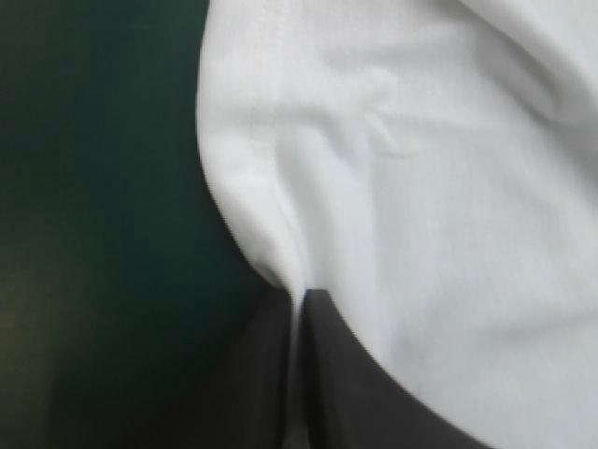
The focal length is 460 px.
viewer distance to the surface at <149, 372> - 11.4 centimeters.
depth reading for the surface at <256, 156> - 12.3 centimeters.
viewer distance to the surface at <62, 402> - 11.0 centimeters.
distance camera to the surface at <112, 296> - 11.4 centimeters.
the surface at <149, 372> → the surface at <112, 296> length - 2.1 centimeters.
